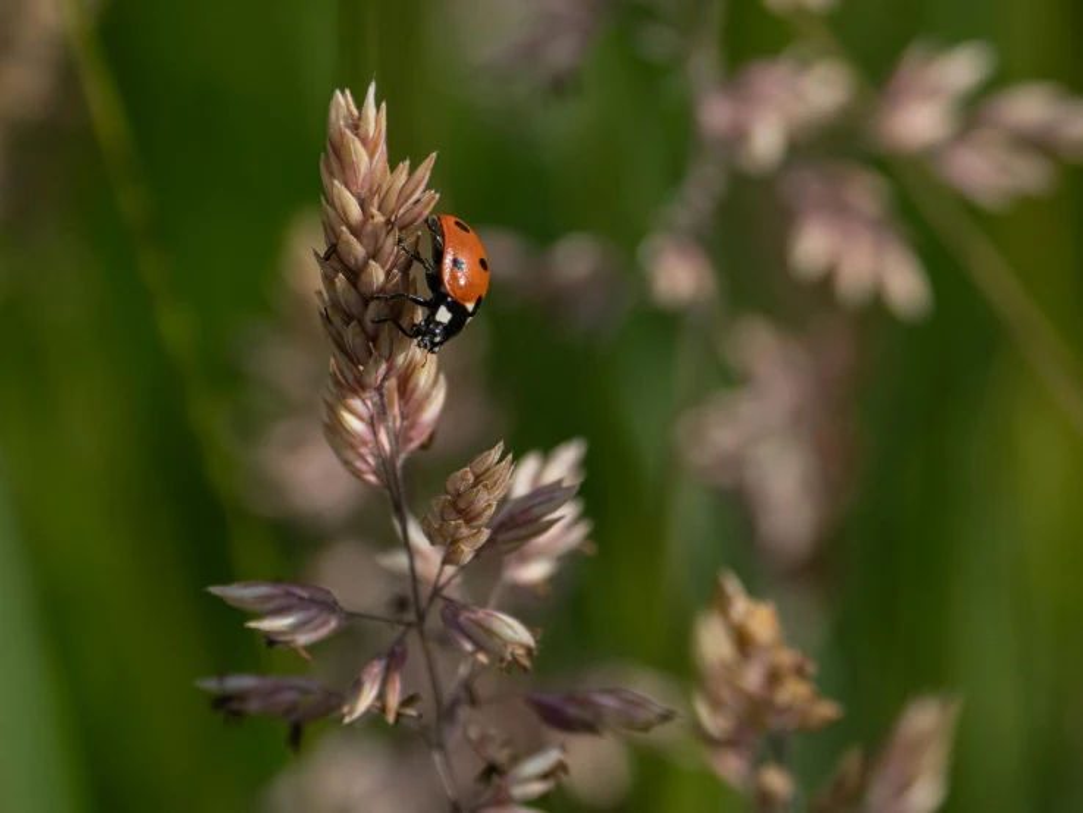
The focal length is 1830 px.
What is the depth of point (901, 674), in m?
0.146
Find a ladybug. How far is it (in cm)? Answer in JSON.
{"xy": [446, 282], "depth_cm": 10.4}
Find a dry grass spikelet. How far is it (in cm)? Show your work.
Position in the image: (357, 283)
Edges: (369, 87), (383, 486)
Size in pixels = sqrt((383 - 369)**2 + (486 - 87)**2) = 399 px
Actual size ~ 1.8 cm
Depth = focal length * actual size / size in pixels = 1830 * 1.8 / 399 = 8.3 cm
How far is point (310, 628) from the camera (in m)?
0.083
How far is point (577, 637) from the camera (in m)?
0.150
